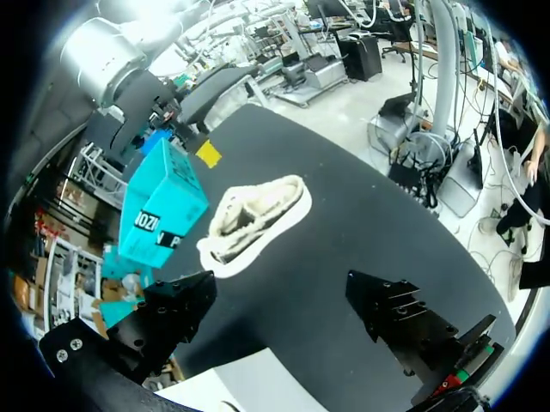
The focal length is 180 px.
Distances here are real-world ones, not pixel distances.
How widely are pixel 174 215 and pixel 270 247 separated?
0.903 feet

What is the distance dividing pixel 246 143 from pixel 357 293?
540 millimetres

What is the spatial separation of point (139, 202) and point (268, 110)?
25.19 inches

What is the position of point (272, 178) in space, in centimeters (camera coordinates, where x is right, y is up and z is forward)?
(-1.7, 7.8, 42.2)

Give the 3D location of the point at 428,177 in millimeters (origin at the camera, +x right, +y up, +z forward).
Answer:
(869, 200, 791)

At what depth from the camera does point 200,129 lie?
123.2 cm

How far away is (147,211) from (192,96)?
5.939 feet

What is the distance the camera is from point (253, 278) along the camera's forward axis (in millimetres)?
333

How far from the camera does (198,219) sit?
0.47 meters

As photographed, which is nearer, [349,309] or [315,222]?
[349,309]

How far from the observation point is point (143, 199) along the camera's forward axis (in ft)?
2.09

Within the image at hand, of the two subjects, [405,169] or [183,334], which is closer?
[183,334]

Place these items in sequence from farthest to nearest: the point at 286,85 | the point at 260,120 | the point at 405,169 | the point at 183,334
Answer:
the point at 286,85 → the point at 405,169 → the point at 260,120 → the point at 183,334

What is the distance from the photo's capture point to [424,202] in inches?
30.20

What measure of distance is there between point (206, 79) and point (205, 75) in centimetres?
26.9

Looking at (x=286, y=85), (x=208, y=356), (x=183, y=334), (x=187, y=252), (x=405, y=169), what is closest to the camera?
(x=183, y=334)

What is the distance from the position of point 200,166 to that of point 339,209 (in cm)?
51.0

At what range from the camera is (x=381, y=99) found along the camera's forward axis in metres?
1.32

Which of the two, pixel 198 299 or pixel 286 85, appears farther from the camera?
pixel 286 85

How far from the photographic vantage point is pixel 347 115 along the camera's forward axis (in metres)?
1.39

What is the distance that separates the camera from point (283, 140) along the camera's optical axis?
1.541ft

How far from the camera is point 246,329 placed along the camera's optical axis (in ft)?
0.95

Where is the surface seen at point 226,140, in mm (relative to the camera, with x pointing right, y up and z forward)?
(-196, 259, 607)
